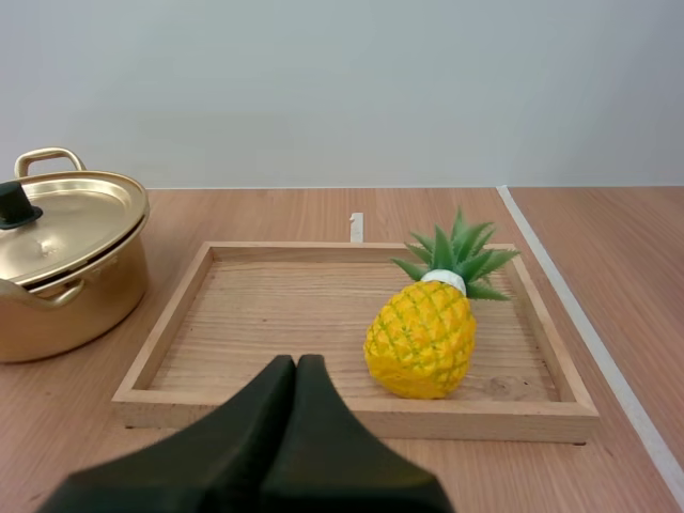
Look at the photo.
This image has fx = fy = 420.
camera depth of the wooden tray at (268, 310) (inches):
12.2
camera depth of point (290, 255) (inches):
13.9
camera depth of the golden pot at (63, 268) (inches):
9.6
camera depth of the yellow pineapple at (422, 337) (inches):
8.3
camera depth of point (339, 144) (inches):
17.9
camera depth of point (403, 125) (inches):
17.3
